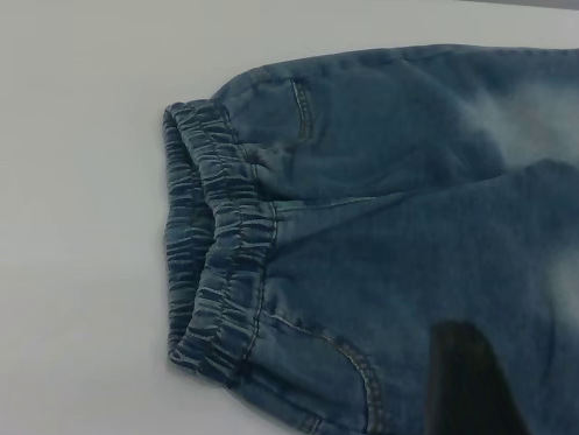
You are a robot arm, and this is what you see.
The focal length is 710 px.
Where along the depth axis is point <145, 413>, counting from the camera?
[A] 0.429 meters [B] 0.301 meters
[A]
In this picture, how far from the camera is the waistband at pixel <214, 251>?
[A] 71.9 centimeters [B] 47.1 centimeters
[B]
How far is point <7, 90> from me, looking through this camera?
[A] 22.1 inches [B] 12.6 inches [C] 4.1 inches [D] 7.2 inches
[A]
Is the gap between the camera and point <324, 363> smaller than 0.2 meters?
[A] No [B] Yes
[A]
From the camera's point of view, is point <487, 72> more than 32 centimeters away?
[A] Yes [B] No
[A]
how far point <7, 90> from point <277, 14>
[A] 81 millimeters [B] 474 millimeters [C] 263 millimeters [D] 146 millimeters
[C]
